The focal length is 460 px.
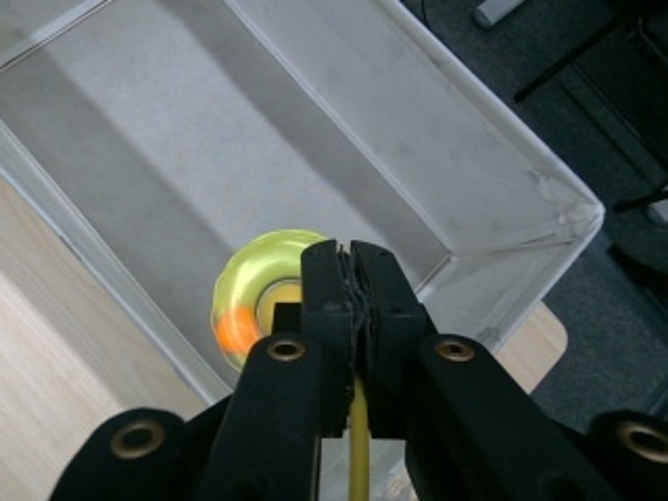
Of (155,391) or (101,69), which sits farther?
(101,69)

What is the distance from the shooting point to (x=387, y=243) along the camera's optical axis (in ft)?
1.59

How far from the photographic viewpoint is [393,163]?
18.86 inches

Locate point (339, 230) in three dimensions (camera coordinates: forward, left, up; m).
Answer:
(0.475, -0.005, 0.021)

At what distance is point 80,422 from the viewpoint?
1.294ft

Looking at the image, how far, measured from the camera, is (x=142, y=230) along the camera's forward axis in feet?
1.41

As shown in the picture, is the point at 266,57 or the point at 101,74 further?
the point at 266,57

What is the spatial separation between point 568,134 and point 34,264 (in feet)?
4.47

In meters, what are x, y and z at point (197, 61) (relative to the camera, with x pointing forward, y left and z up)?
(0.471, 0.145, 0.200)

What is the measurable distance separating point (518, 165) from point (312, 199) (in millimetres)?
204

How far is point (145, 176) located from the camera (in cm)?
43.9

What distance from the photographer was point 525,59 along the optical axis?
4.461 ft

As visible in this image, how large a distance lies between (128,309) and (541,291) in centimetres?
25.0

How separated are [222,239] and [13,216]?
19.8cm

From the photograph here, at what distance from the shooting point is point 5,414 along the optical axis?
15.01 inches

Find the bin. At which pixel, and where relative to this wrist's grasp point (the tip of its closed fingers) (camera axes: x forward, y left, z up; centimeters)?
(447, 157), offset (29.6, -9.9, 8.9)

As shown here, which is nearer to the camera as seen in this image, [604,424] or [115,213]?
[604,424]

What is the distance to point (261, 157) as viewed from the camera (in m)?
0.47
